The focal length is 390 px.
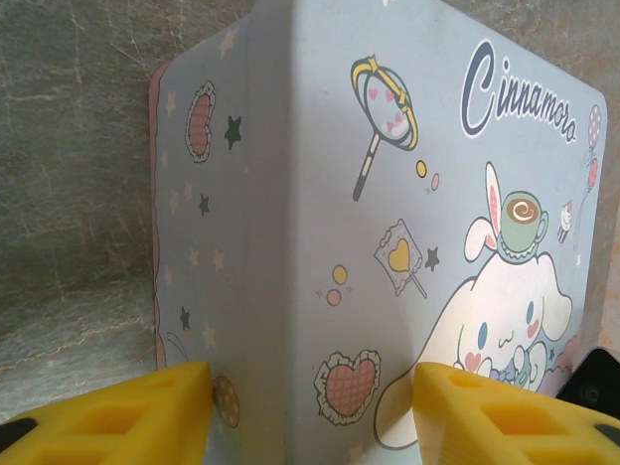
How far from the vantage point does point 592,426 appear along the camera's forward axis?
0.062m

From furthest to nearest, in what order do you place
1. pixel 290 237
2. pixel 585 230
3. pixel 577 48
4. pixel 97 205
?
pixel 577 48 → pixel 585 230 → pixel 97 205 → pixel 290 237

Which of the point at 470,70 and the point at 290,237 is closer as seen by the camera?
the point at 290,237

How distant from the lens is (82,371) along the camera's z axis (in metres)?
0.112

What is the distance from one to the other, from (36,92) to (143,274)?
0.057 m

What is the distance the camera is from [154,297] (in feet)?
0.400

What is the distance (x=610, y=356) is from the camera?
0.554 feet

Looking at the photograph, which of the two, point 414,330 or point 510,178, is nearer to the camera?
point 414,330

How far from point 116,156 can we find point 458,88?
0.094 meters

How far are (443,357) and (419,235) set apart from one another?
35 millimetres

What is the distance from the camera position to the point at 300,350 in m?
0.067

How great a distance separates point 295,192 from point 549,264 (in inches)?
4.76

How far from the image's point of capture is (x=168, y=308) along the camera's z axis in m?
0.112

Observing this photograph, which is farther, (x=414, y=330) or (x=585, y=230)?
(x=585, y=230)

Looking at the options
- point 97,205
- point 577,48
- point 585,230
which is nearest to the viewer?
point 97,205

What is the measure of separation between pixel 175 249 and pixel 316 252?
0.174 feet

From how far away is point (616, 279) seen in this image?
58.1 centimetres

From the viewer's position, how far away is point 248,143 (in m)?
0.072

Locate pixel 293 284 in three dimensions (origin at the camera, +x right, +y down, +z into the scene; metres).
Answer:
(-0.003, 0.009, 0.065)

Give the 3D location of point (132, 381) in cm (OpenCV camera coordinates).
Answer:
(-3.6, 3.0, 7.8)

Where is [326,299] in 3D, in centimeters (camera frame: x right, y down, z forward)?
(0.3, 1.2, 7.0)

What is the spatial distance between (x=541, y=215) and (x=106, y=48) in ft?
0.470

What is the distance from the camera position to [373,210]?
75 mm
